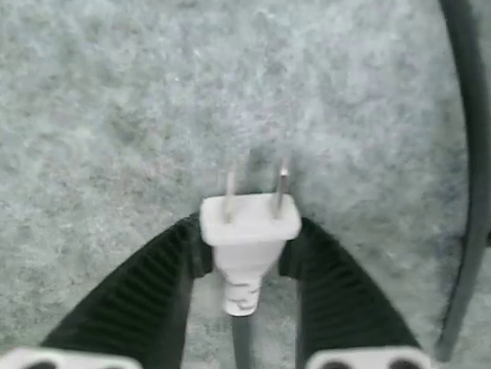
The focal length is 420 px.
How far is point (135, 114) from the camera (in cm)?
10.7
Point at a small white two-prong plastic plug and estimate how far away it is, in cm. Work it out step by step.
Location: (247, 230)
Opposite edges: (200, 221), (273, 263)
Size in pixels = √((273 − 200)² + (263 − 221)²) = 84 px
Actual size ≈ 2.3 cm
Distance from the camera = focal length × actual size / size in pixels = 420 × 2.3 / 84 = 11.5 cm
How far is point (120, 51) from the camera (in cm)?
10.0
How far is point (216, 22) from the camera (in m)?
0.097
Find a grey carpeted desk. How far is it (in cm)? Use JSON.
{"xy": [90, 73], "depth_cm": 10.2}
